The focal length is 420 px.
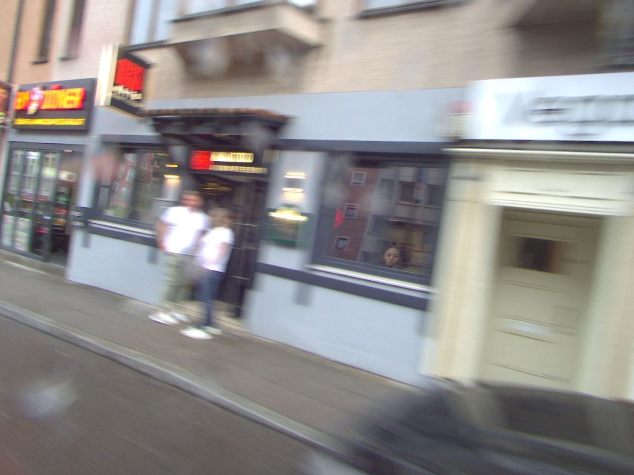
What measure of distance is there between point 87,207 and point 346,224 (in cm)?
644

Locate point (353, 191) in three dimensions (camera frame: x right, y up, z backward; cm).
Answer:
(95, 118, -1121)

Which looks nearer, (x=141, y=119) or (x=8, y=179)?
(x=141, y=119)

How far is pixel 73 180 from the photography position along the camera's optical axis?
10.6m

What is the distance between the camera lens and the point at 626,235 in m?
4.04

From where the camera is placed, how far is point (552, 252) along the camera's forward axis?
6350 mm

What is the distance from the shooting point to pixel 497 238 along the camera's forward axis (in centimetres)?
540

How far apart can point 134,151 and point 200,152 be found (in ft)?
8.63

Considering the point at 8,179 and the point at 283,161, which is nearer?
the point at 283,161

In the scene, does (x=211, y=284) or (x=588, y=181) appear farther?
(x=211, y=284)

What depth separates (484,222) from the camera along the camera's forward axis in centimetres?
463

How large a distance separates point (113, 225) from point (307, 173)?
427 centimetres

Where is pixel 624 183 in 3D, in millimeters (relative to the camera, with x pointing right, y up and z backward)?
(2894, 484, -4106)

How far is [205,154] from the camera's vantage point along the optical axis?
6.60 m

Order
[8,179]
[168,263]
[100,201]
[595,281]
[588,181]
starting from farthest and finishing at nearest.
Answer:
[8,179] > [100,201] > [168,263] > [595,281] > [588,181]

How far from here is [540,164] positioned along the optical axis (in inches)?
175

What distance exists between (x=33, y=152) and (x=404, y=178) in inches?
324

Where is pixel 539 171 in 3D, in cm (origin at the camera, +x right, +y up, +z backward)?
(228, 66, -443)

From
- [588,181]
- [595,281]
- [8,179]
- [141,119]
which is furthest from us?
[8,179]

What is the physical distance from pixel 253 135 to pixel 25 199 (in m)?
7.41

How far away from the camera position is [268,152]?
5958 millimetres

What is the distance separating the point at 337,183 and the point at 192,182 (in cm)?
259

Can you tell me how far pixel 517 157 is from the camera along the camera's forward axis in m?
4.44
